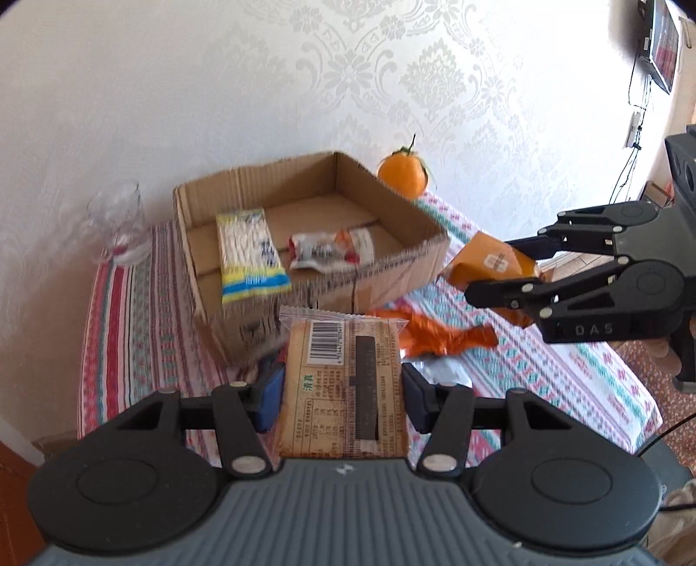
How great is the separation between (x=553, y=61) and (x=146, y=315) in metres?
1.01

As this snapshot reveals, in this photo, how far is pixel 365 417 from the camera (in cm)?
11.9

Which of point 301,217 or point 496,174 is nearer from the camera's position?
point 301,217

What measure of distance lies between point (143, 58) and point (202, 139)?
15.5cm

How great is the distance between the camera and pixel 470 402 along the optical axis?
0.09 m

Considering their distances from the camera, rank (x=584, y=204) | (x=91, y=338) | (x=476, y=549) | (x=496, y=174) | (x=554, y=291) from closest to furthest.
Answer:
(x=476, y=549), (x=554, y=291), (x=91, y=338), (x=496, y=174), (x=584, y=204)

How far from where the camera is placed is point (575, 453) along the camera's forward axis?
53mm

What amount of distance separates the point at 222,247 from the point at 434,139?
0.46m

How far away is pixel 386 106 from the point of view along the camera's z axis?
48.5 cm

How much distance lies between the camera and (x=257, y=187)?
1.422 feet

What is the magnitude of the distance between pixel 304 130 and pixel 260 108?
81 millimetres

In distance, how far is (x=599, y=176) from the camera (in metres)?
1.04

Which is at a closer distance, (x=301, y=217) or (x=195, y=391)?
(x=195, y=391)

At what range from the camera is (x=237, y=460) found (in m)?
0.06

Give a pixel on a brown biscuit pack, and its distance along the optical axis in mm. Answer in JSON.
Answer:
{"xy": [344, 370], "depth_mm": 133}

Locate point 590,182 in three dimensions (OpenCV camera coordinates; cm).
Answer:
(103.2, -45.8, 101.7)

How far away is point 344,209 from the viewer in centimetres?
46.1

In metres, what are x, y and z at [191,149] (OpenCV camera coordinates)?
(-0.217, -0.201, 0.392)
